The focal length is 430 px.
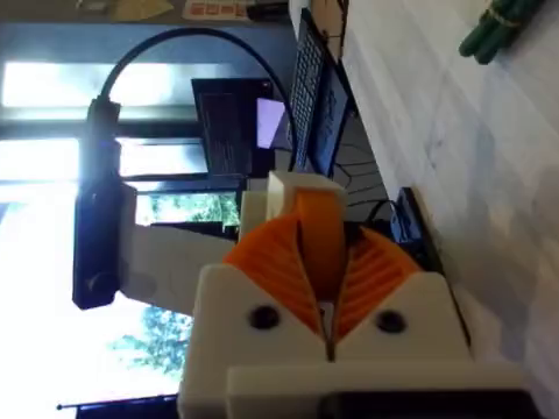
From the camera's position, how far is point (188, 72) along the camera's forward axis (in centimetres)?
320.5

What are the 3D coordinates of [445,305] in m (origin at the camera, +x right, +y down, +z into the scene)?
(0.059, 0.034, 0.147)

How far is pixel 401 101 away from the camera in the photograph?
0.510 metres

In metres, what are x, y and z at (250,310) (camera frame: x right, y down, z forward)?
(-0.009, 0.034, 0.146)

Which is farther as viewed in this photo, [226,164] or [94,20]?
[94,20]

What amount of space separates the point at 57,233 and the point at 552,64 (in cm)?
366.6

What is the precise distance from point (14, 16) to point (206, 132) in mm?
1845

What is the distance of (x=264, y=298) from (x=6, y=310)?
3502mm

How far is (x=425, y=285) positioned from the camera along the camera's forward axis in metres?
0.157

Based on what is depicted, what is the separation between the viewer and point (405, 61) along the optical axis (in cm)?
49.0

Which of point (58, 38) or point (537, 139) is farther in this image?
point (58, 38)

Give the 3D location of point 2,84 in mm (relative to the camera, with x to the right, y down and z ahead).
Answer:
(-2026, -926, 3335)

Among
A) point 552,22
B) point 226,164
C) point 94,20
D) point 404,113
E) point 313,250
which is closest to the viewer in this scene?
point 313,250

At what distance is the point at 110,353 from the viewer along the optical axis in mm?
3004

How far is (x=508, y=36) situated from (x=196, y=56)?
10.060ft

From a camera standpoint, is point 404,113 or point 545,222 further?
point 404,113

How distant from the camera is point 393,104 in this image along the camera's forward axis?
54.1 centimetres

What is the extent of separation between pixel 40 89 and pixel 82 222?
356.1 centimetres

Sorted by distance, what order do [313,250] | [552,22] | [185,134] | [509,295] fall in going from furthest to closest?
1. [185,134]
2. [509,295]
3. [552,22]
4. [313,250]

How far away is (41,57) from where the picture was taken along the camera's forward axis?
3145mm

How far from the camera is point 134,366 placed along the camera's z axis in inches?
117.42

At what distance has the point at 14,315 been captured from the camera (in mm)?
3057

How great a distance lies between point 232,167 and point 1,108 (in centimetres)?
244.3
